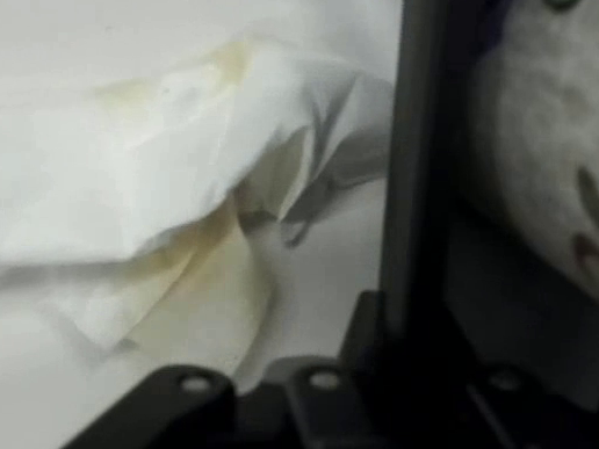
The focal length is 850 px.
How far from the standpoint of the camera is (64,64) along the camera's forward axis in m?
0.227

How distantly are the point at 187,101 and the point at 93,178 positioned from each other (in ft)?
0.104

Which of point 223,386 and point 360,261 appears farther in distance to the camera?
point 360,261

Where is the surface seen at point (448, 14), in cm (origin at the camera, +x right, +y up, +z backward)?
(2.1, 2.9, -12.3)

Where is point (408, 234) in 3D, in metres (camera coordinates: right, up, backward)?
(0.017, -0.002, -0.136)

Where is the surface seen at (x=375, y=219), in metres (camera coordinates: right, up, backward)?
(0.023, 0.001, -0.262)

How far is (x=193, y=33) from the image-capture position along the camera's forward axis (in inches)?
9.27

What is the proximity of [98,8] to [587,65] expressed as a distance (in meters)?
0.157

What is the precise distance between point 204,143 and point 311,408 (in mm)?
108

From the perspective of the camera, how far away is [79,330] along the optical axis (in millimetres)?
241

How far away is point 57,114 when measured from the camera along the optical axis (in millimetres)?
220

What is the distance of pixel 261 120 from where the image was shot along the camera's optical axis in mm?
208

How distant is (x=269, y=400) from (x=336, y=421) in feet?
0.034

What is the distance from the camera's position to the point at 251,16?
23.9 cm

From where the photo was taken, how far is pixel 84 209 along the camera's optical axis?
0.213 metres

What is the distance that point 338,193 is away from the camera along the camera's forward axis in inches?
10.06

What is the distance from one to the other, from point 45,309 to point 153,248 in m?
0.046

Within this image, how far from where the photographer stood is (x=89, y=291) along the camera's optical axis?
0.230 m

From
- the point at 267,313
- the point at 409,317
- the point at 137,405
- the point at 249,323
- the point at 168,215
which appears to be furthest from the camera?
the point at 267,313

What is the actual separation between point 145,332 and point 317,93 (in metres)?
0.082

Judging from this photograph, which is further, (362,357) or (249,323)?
(249,323)

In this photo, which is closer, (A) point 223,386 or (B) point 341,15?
(A) point 223,386

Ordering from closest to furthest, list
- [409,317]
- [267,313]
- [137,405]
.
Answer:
[137,405] → [409,317] → [267,313]
